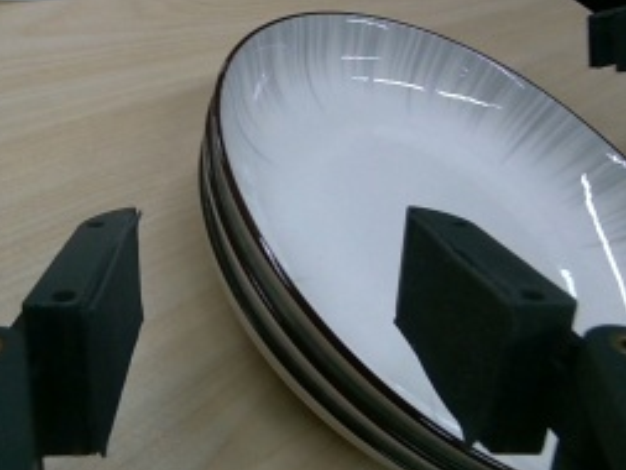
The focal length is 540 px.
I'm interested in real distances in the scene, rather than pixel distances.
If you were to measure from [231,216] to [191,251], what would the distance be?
5.0cm

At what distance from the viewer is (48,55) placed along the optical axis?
0.654 feet

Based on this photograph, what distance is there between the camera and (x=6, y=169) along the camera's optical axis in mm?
160

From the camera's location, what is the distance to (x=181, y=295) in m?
0.163

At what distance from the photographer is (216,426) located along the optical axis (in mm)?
144

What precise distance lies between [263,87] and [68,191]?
0.074m

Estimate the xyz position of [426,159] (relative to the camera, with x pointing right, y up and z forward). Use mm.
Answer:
(46, 32, 232)

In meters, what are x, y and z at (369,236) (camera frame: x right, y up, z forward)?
(0.019, 0.000, 0.197)

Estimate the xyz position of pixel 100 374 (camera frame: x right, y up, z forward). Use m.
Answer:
(-0.030, -0.020, 0.072)

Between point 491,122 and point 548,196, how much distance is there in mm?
38

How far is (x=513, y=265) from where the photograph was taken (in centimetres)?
8.4

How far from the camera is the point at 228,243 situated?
13.2 centimetres

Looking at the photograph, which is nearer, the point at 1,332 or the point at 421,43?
the point at 1,332

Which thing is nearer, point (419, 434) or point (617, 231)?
point (419, 434)

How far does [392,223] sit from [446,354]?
0.389 ft

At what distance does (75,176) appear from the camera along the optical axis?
6.72 inches

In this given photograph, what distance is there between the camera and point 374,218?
0.665 ft

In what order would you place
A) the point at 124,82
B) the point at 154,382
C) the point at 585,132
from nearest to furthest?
the point at 154,382 → the point at 124,82 → the point at 585,132

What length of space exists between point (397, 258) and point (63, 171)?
0.120 metres

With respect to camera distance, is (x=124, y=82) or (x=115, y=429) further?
(x=124, y=82)

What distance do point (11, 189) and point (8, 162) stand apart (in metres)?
0.012

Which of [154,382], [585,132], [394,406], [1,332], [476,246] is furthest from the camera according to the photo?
[585,132]

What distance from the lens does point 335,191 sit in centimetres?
19.9
